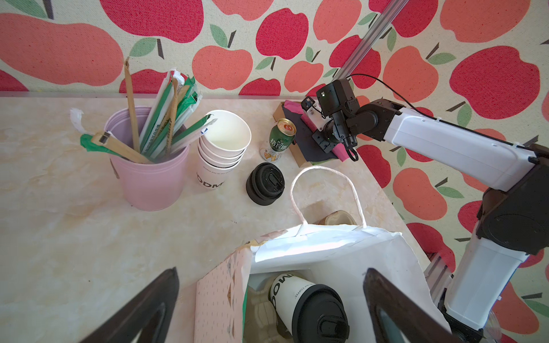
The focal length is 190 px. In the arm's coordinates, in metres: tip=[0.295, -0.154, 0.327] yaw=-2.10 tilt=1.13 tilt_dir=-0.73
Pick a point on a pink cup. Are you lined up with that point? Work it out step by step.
Pink cup: pixel (151, 182)
Going straight down, the gripper lands at: (232, 292)
Error right in the image ≈ -0.108 m
Error up in the image ≈ 0.143 m
Image right, in the arm's axes = (cos(yaw), sin(yaw)) = (cos(-2.10), sin(-2.10)) = (-0.505, -0.863)
Image up, in the arm's axes = (-sin(yaw), cos(yaw)) = (0.863, -0.505)
Move = error right × image right + error up × image up = -0.108 × (-0.505, -0.863) + 0.143 × (0.863, -0.505) = (0.178, 0.021) m
Target = tip + move = (0.295, -0.154) + (0.178, 0.021) = (0.473, -0.133) m
Distance to move = √(0.178² + 0.021²) = 0.179 m
Lined up (within 0.02 m)? 0.179 ≥ 0.02, so no
